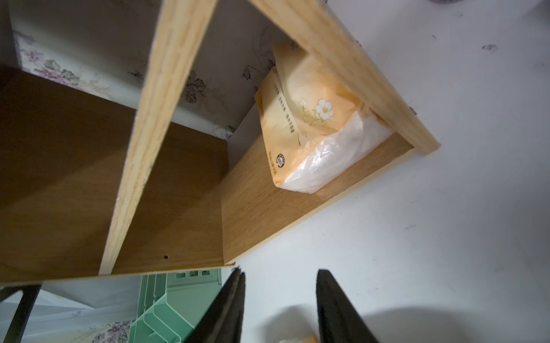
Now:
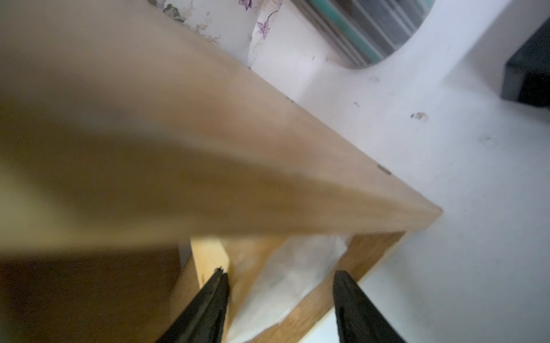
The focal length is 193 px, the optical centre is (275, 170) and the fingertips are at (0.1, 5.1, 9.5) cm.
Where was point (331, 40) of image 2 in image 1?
out of view
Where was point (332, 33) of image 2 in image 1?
out of view
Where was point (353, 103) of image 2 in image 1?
[431, 36]
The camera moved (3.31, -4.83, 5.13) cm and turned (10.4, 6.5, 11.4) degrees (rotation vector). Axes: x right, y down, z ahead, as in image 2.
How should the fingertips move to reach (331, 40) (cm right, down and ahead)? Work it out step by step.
In image 1: out of view, so can't triangulate
Depth by eye ≈ 13.3 cm
Right of the camera ≈ 3.9 cm
Down from the camera ≈ -8.4 cm
From the fingertips = (right, down, depth) - fingertips = (3.9, -8.4, 13.3) - (0.1, 5.1, 9.5) = (3.8, -13.5, 3.8) cm
Is that point where the fingertips would close? no
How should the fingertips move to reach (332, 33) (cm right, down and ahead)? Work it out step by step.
In image 1: out of view, so can't triangulate
Depth by eye ≈ 12.5 cm
Right of the camera ≈ 3.7 cm
Down from the camera ≈ -8.3 cm
From the fingertips = (right, down, depth) - fingertips = (3.7, -8.3, 12.5) - (0.1, 5.1, 9.5) = (3.6, -13.4, 3.0) cm
Is that point where the fingertips would close? no
